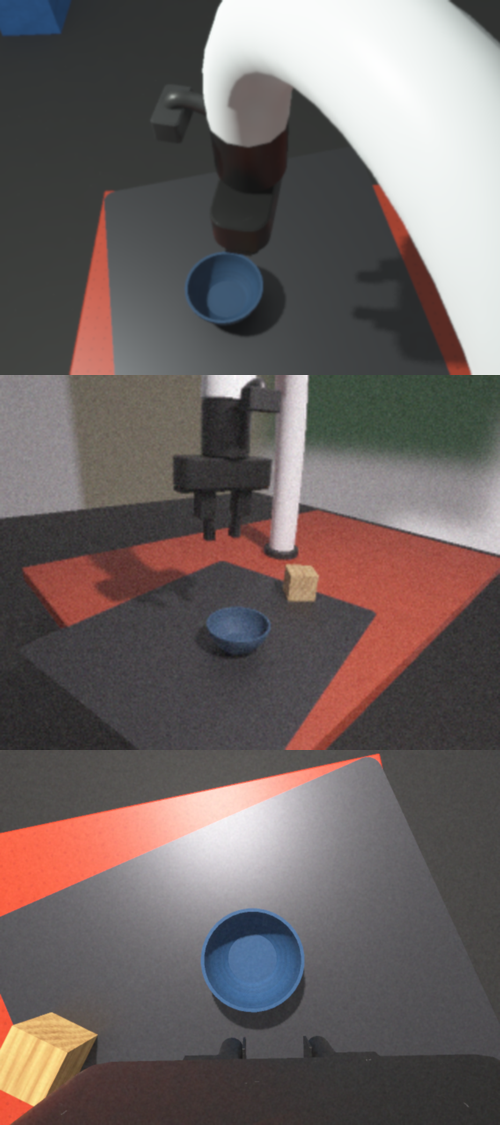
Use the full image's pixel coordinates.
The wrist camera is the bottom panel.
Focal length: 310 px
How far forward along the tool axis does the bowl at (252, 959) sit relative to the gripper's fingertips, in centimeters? Close to 15.4 cm.
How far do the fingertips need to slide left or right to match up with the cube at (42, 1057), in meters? 0.190 m to the left, approximately.
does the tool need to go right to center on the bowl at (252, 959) No.
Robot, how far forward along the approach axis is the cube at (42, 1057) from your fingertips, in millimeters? 103 mm more.
